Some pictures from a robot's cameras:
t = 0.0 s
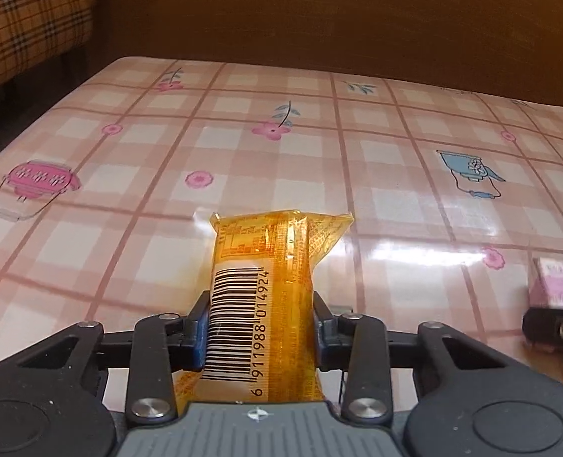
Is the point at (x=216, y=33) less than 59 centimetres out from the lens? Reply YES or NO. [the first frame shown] NO
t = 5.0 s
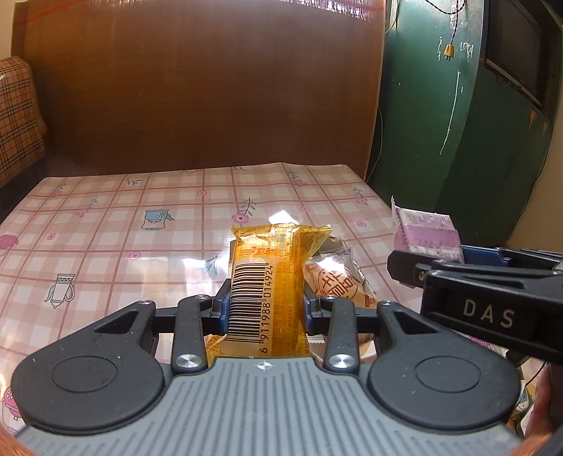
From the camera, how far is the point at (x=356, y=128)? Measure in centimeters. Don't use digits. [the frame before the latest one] twenty-nine centimetres
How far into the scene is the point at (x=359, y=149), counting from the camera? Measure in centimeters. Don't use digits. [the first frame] twenty-six centimetres
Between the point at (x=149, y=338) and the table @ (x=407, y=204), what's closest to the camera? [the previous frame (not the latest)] the point at (x=149, y=338)
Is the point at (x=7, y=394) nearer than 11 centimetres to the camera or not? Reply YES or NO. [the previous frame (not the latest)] YES
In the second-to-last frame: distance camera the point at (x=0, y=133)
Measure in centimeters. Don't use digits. fifty-six centimetres
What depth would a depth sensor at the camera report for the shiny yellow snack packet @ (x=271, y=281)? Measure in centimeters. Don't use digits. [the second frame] thirteen centimetres
